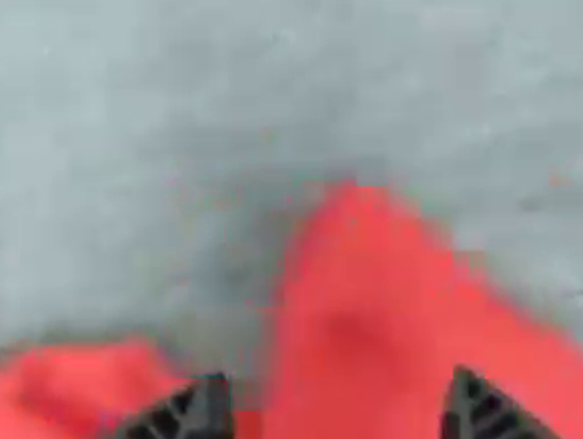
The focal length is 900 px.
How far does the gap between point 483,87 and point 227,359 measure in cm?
14.5

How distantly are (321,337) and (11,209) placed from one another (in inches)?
4.62

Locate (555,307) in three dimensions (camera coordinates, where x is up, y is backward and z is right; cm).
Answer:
(-3.1, -31.3, 9.2)

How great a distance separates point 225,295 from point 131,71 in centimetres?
9.7

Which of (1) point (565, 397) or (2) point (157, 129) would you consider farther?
(2) point (157, 129)

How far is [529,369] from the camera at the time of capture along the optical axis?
29.7 cm

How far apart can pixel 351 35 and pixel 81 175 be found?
11.8 centimetres

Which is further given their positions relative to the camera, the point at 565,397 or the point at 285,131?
the point at 285,131

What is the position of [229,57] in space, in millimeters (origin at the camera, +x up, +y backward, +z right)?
(62, -348, -24)

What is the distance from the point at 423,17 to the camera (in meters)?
0.361

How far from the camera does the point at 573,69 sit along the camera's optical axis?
0.355 m

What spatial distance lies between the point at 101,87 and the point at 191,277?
8.3 cm

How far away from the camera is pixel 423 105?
34.4cm

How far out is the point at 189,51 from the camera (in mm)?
349

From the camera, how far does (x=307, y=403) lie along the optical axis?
291 mm

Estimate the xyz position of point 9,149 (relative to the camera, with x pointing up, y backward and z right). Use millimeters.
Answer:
(25, -326, -101)

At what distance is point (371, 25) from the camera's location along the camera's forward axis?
0.358 metres

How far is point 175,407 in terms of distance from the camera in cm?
12.2

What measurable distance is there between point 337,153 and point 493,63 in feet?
0.243

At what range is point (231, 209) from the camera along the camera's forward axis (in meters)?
0.322

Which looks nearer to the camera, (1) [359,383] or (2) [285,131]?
(1) [359,383]
